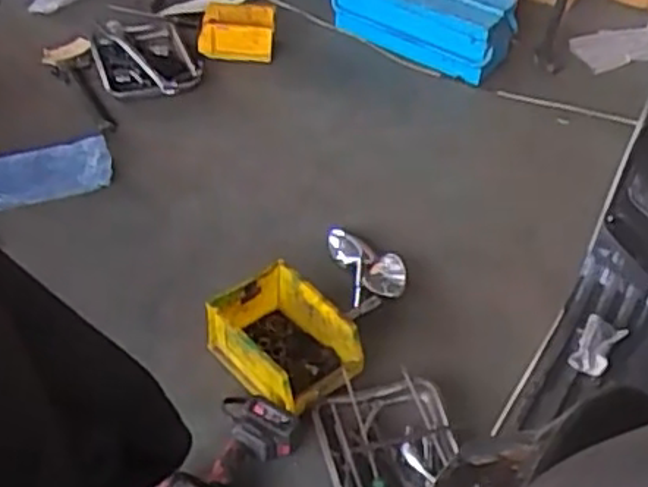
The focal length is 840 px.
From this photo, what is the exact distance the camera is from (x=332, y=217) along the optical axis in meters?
2.140

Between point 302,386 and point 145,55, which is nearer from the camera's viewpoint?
point 302,386

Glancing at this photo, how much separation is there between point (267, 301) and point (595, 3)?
1701 millimetres

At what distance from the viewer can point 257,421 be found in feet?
5.109

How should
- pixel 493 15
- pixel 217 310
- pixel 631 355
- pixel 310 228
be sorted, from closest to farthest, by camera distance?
pixel 631 355 → pixel 217 310 → pixel 310 228 → pixel 493 15

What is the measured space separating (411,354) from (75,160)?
3.266 feet

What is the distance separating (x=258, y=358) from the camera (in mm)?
1614

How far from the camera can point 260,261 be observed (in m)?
2.063

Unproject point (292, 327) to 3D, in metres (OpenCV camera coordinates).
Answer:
(-0.066, 0.178, 1.773)

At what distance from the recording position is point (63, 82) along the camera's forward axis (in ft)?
7.869

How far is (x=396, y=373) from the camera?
1662mm

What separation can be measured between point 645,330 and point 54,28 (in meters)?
1.932

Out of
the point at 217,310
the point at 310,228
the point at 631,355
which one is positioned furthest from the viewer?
the point at 310,228

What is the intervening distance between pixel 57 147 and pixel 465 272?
1.044 metres

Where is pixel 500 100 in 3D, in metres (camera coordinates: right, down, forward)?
(0.522, -0.423, 2.461)

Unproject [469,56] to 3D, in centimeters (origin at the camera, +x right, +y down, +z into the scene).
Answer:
(42.9, -54.9, 244.6)

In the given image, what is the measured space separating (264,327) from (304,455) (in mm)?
314

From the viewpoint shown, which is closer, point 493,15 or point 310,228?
point 310,228

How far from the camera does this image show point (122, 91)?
7.766ft

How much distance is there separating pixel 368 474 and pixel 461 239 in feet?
2.310

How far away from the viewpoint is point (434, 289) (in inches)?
77.92

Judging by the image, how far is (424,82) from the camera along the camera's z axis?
251.6 centimetres
